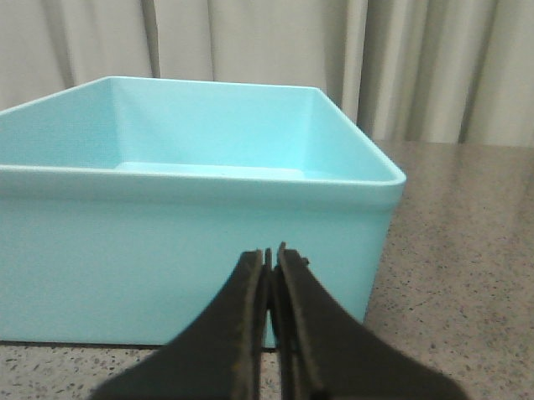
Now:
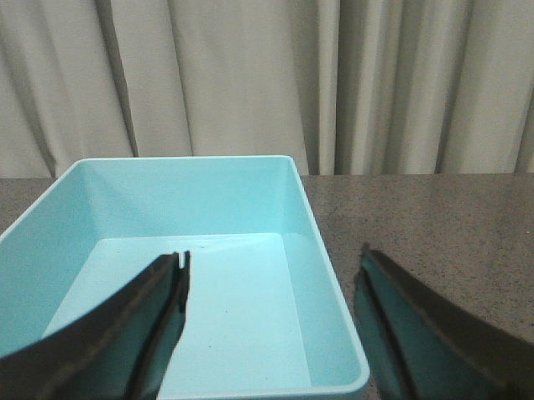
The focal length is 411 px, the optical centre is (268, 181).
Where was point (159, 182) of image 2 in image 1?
[184, 106]
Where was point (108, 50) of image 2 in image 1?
out of view
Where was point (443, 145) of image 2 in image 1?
[468, 116]
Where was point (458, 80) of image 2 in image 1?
[487, 47]
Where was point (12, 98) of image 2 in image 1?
[44, 34]
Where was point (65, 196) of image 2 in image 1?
[93, 101]
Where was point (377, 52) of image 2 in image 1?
[407, 11]
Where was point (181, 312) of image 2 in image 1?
on the gripper
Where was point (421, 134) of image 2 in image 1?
[446, 100]
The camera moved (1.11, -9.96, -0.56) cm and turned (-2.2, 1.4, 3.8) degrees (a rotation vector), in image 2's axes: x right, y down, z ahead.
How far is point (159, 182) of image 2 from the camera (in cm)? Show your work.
Same point in image 1: (184, 106)
Lens distortion: small
Corrected for the turn = (184, 106) rotated by (2.2, -1.4, -3.8) degrees = (167, 95)
Disparity in y = 95 - 182 = -87 px
Pixels from centre = 95 - 181 = -86 px
Depth = (focal length * move down - pixels from centre * move ahead) / disparity = (411 * (-9.96) - (-86) * (-0.56)) / (-87) = (-4093.56 - 48.16) / (-87) = -4141.72 / (-87) = 47.6 cm
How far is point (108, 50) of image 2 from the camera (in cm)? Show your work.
Same point in image 1: out of view, so can't triangulate
Depth by eye ~ 60.4 cm
